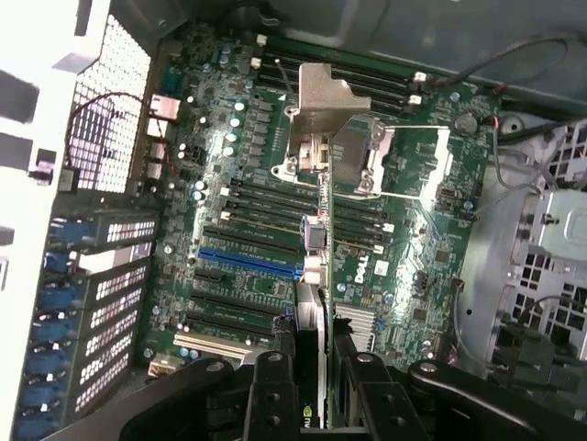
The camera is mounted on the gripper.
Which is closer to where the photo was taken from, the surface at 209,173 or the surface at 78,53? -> the surface at 78,53
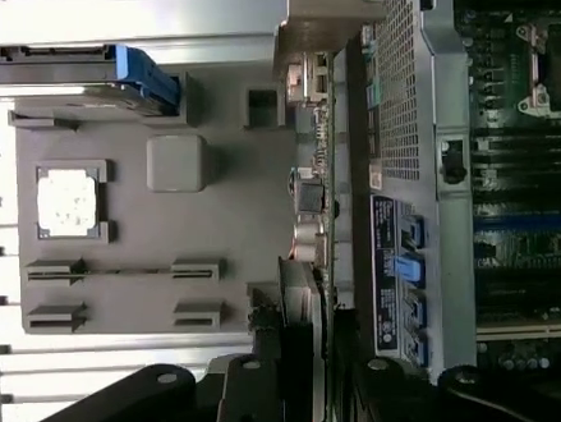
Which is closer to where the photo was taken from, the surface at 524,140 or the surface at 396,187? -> the surface at 396,187
